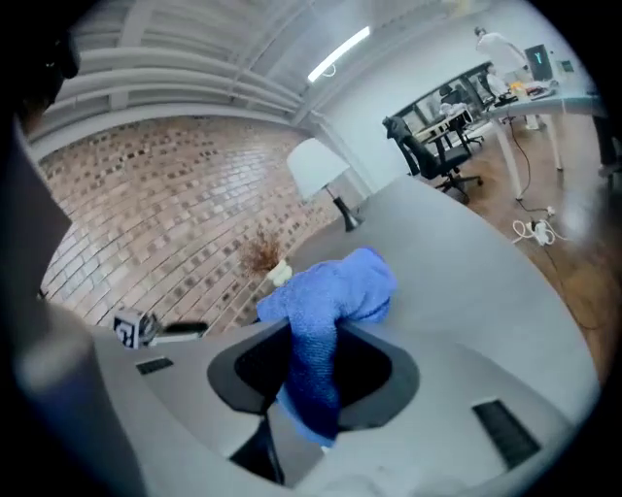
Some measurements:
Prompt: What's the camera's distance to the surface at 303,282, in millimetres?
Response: 101

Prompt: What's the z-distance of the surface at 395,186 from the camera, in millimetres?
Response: 598

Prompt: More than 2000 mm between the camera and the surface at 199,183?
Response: no

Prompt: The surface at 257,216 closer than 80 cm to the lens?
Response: no

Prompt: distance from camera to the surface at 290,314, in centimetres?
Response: 9.4

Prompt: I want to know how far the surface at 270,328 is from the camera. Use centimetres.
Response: 7.8

